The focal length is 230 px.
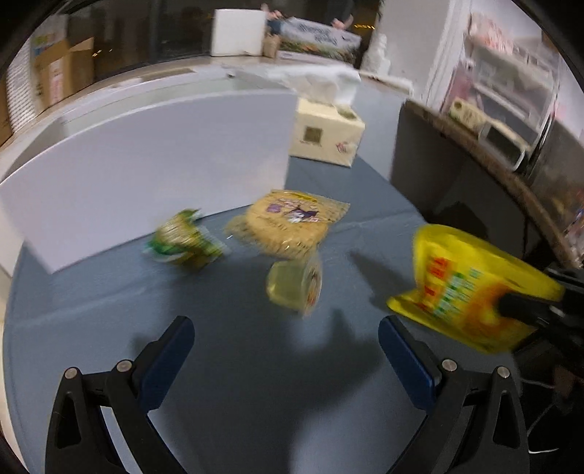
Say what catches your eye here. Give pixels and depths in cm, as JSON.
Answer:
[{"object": "green wrapper", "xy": [183, 241], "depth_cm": 15.0}, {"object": "small jelly cup", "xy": [296, 286], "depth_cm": 15.2}, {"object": "white open box", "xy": [153, 160], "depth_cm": 13.9}, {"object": "tan cracker packet", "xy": [292, 222], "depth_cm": 19.2}, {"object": "cream tissue pack", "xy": [329, 135], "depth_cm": 27.7}]

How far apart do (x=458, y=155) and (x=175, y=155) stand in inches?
44.78

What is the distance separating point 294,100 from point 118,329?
0.23 meters

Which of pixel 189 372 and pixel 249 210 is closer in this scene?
pixel 189 372

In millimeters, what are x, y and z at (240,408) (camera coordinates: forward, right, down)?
(118, -31, 101)

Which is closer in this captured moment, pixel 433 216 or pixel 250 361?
pixel 250 361

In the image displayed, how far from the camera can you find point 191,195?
0.18 m

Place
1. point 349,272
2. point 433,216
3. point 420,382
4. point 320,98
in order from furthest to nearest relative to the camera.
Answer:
point 433,216
point 320,98
point 349,272
point 420,382

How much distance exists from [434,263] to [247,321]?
0.441ft

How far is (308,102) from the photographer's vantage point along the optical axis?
268 mm

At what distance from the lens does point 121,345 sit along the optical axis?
12.4cm

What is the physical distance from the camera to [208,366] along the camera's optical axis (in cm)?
13.1

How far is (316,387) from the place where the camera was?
13.4 cm

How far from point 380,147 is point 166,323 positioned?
657 mm

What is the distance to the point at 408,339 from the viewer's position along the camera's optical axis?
0.272 feet

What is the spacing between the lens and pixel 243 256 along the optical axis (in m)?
0.19

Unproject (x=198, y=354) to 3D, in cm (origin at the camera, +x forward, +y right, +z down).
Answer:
(13.5, -6.2, 7.1)

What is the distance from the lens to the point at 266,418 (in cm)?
11.6
